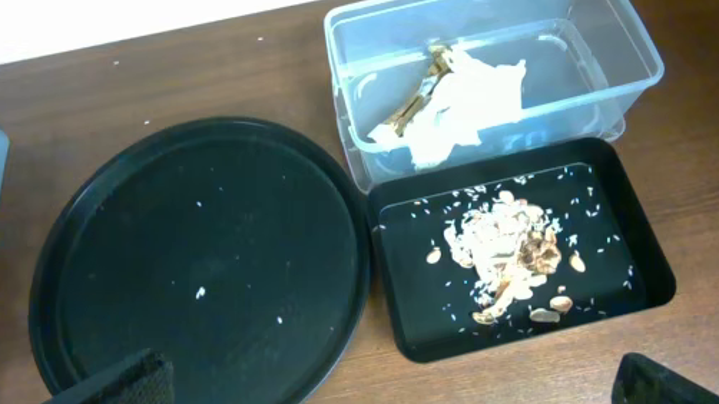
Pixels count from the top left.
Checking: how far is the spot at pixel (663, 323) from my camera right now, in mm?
about 435 mm

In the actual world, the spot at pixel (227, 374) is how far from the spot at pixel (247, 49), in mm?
about 420 mm

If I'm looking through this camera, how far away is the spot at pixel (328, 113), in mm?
about 586 mm

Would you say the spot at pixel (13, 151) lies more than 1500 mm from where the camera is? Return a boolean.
false

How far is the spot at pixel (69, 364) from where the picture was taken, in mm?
about 489 mm

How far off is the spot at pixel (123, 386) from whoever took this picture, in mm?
about 81 mm

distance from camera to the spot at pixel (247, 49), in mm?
about 646 mm

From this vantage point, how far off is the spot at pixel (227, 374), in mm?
about 465 mm

